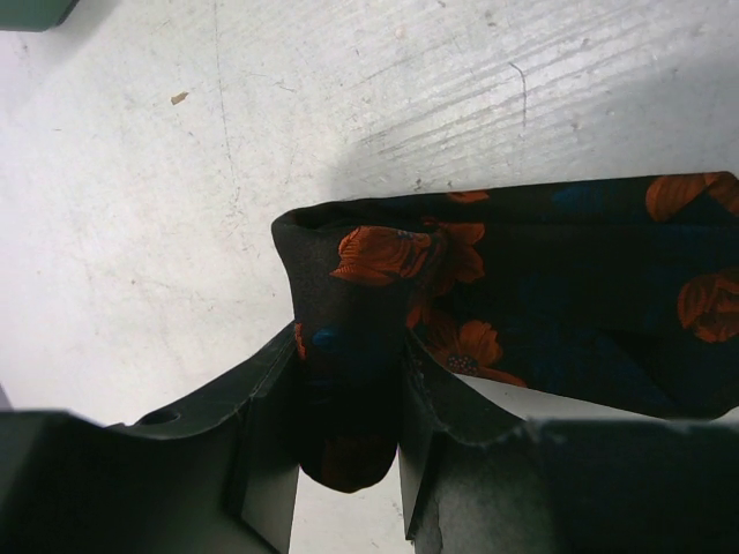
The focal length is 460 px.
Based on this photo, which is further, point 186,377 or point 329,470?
point 186,377

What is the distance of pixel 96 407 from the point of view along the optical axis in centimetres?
36.5

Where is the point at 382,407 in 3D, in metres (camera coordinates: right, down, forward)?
(0.004, 0.031, 0.114)

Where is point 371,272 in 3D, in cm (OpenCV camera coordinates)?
(0.1, -0.2, 10.5)

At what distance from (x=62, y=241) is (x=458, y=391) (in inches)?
12.50

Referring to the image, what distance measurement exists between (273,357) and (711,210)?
12.5 centimetres

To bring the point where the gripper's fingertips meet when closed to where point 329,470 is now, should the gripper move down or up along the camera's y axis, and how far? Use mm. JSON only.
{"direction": "down", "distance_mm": 30}

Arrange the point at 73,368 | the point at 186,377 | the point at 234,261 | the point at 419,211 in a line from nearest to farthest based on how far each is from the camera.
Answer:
1. the point at 419,211
2. the point at 234,261
3. the point at 186,377
4. the point at 73,368

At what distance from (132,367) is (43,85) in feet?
0.605

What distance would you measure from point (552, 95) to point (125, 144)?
0.706 ft

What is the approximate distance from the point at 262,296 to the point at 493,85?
14.4cm

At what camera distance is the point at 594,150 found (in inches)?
5.45

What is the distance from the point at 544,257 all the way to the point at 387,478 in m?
0.143

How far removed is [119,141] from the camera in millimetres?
245

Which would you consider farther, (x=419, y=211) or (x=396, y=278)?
(x=419, y=211)

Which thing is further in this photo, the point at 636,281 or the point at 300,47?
the point at 300,47

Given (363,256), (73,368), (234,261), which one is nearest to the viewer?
(363,256)

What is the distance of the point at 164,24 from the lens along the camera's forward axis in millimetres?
204

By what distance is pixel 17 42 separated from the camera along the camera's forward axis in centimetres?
25.8

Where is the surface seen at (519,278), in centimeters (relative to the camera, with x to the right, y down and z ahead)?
(5.1, -0.1, 15.2)

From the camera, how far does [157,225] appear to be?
252mm

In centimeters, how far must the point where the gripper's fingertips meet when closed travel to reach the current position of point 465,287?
4.6

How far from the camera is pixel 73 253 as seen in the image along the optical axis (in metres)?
0.305

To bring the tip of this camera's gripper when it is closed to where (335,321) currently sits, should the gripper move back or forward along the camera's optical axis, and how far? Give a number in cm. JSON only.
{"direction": "back", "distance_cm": 4.3}

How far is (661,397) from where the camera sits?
0.463 ft

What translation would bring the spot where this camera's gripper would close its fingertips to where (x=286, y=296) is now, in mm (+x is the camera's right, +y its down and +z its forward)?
(-34, -10, 72)

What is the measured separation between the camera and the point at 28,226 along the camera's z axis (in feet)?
1.060
